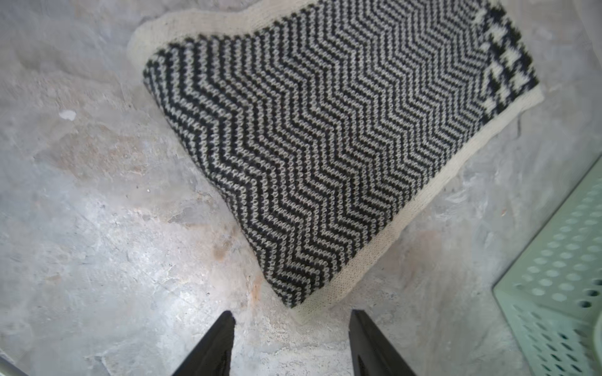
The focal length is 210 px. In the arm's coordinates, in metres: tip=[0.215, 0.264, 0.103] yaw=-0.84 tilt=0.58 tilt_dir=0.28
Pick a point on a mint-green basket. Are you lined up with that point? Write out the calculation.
Mint-green basket: pixel (544, 291)
Where the gripper would land: (268, 263)
Error right in the image ≈ 0.282 m
Error up in the image ≈ -0.037 m
Image right, in the arm's axes = (cos(yaw), sin(yaw)) = (cos(-0.84), sin(-0.84)) = (0.667, -0.745)
Image up, in the arm's axes = (-sin(yaw), cos(yaw)) = (0.745, 0.667)
Move = error right × image right + error up × image up = 0.282 × (0.667, -0.745) + (-0.037) × (0.745, 0.667) = (0.161, -0.235) m
Target = tip + move = (0.215, 0.264) + (0.161, -0.235) = (0.376, 0.029) m
Distance to move = √(0.161² + (-0.235)²) = 0.285 m
Lined up (within 0.02 m)? 0.285 ≥ 0.02, so no
